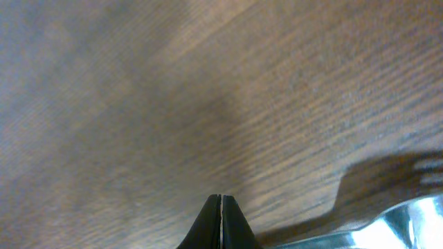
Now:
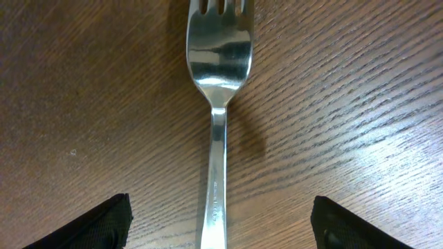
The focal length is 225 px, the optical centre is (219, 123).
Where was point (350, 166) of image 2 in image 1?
out of view
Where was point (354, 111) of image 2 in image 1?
out of view
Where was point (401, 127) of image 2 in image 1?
out of view
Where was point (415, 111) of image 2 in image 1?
out of view
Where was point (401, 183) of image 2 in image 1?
out of view
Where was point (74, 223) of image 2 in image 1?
on the gripper
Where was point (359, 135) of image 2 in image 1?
out of view
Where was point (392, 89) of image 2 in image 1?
out of view
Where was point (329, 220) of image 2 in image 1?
on the gripper
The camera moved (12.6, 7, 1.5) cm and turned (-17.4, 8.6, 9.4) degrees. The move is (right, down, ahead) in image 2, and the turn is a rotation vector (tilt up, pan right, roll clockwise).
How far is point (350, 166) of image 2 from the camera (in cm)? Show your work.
In image 1: out of view, so can't triangulate
Depth by eye: about 12.0 cm
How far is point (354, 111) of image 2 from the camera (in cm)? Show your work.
In image 1: out of view, so can't triangulate
Depth by eye: about 11.0 cm
